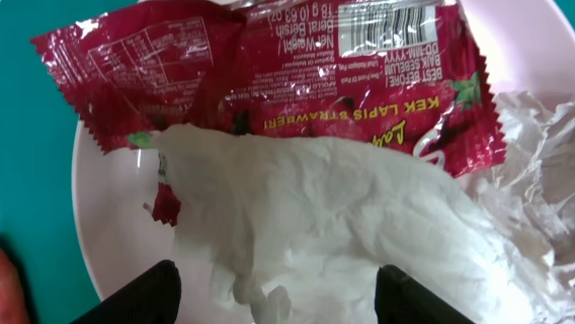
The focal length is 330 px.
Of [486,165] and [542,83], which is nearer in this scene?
[486,165]

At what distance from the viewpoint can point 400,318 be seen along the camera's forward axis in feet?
0.260

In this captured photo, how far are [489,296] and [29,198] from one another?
0.161 meters

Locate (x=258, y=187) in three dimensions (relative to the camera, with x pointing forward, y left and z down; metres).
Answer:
(0.086, 0.008, 0.007)

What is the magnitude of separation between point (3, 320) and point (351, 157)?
138 millimetres

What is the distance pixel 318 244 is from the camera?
0.090 m

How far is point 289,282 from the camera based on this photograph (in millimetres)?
95

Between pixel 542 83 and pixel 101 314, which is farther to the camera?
pixel 542 83

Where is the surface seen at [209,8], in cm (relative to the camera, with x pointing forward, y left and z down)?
(9.9, 2.4, -4.7)

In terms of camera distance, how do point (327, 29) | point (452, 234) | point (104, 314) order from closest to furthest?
1. point (104, 314)
2. point (452, 234)
3. point (327, 29)

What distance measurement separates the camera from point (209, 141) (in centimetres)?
8.9

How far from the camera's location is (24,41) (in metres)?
0.119

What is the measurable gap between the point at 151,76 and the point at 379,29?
75mm

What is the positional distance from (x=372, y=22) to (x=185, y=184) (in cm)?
7.9

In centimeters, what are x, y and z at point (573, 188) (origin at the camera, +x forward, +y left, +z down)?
(11.3, -9.7, 0.9)

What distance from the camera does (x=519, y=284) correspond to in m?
0.095

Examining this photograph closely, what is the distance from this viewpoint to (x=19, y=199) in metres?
0.125

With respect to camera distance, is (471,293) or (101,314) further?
(471,293)

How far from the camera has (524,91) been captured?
124 millimetres

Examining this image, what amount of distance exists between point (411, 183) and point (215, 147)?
5.2cm

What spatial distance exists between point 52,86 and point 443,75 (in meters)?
0.140

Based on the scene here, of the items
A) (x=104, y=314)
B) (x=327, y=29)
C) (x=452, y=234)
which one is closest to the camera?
(x=104, y=314)

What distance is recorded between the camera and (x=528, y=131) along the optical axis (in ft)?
0.386
